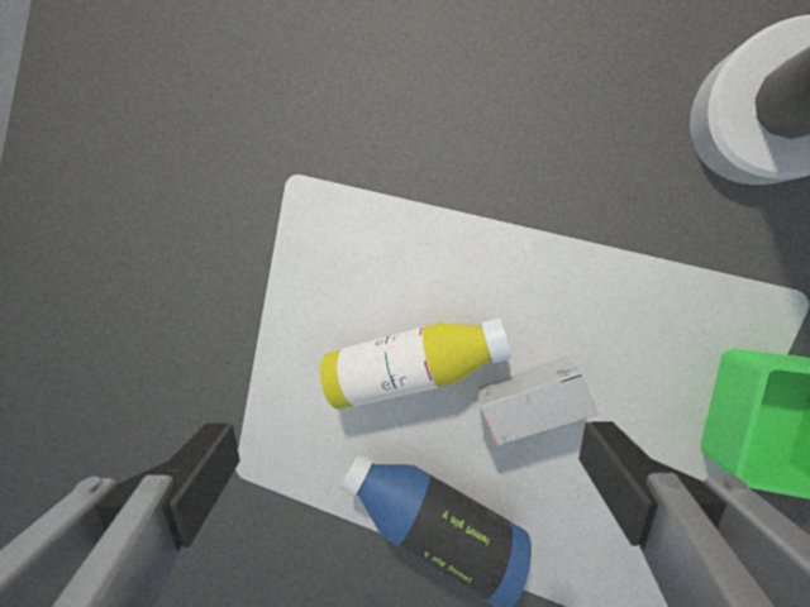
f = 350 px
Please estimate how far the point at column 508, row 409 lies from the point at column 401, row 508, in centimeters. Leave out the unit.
11
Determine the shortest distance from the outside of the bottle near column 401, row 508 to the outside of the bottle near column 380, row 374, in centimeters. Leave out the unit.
4
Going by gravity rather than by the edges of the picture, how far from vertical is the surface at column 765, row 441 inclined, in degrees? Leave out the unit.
90
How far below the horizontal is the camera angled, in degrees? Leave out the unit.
76
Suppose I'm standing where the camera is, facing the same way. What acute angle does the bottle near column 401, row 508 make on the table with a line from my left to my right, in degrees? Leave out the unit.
26
